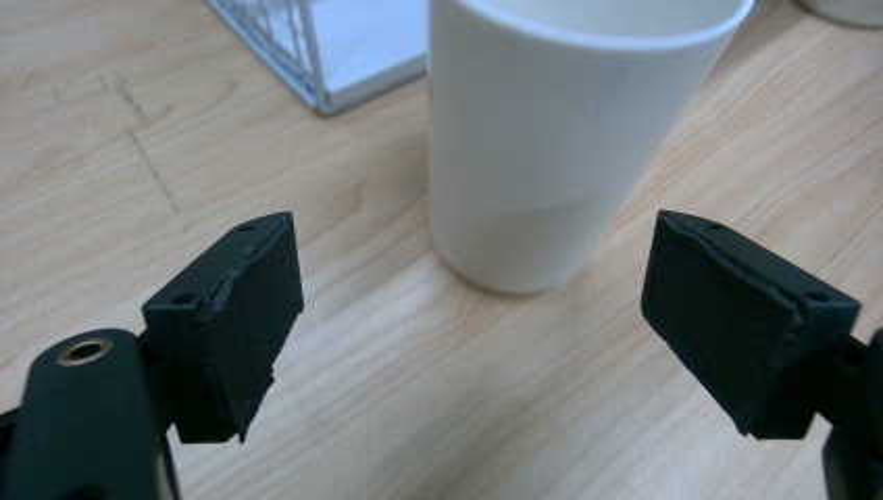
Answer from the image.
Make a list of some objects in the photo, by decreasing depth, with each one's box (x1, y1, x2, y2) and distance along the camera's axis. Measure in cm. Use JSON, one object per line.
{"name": "gray wire basket", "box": [208, 0, 427, 115], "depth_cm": 23.5}
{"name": "white cup", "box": [429, 0, 752, 294], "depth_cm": 10.0}

